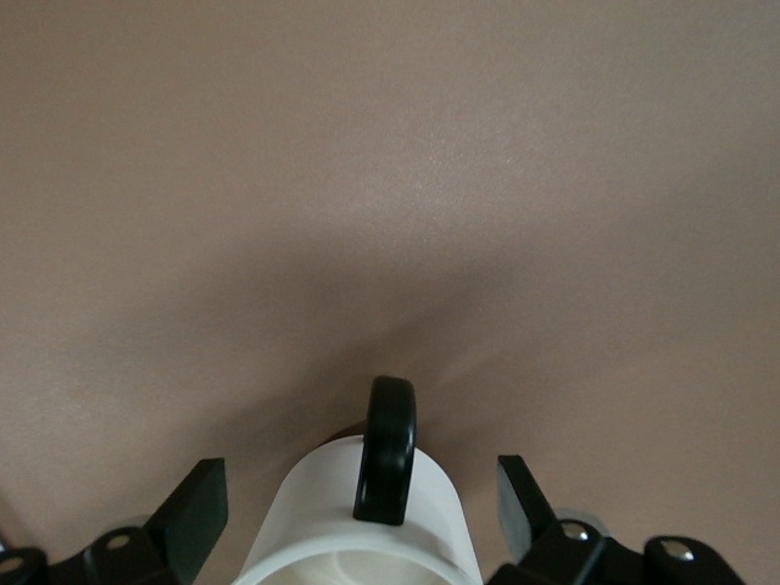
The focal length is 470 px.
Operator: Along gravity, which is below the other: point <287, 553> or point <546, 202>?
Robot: point <546, 202>
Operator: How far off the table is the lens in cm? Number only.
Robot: 21.8
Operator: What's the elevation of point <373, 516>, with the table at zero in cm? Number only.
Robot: 7.7
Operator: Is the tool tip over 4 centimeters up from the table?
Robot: yes
